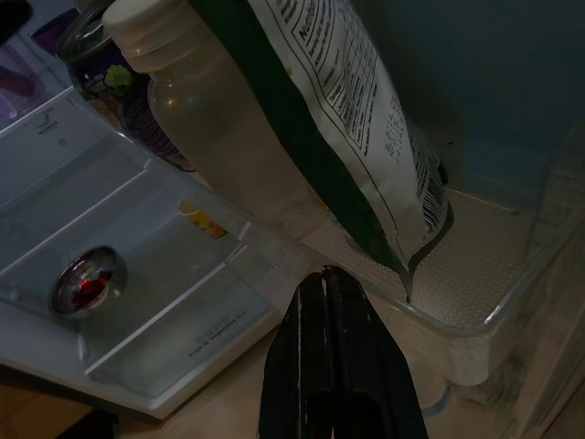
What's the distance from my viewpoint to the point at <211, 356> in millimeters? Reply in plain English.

Relative to the camera, the point at <211, 356> sits at a depth of 874mm.

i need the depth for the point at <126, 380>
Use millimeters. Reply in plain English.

The point at <126, 380> sits 793mm from the camera.

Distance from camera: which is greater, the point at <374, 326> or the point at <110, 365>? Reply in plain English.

Between the point at <374, 326> and the point at <110, 365>, the object deeper in the scene is the point at <110, 365>.

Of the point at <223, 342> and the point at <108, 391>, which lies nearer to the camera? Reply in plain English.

Measured from the camera, the closer of the point at <223, 342> and the point at <108, 391> is the point at <108, 391>.

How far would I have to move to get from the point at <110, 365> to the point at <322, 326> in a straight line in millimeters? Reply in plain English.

The straight-line distance between the point at <110, 365> and the point at <322, 326> is 812mm.

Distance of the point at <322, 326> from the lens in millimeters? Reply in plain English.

The camera's distance to the point at <322, 326> comes out to 81mm.

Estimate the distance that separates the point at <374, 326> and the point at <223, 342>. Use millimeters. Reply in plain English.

Going straight from the point at <374, 326> to the point at <223, 342> covers 859mm.

